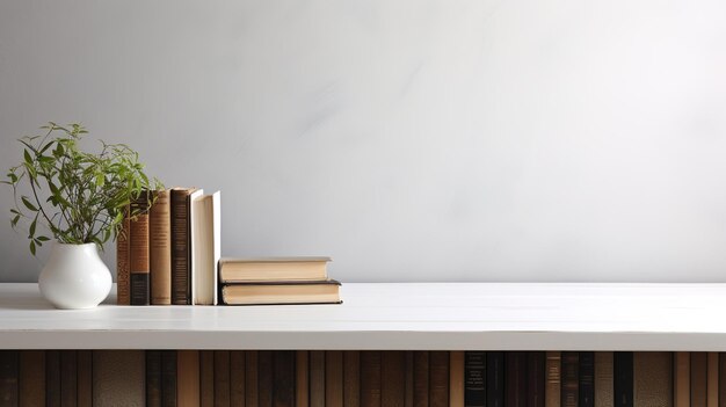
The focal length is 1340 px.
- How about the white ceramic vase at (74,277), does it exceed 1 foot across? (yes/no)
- no
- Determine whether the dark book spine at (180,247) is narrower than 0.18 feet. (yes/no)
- yes
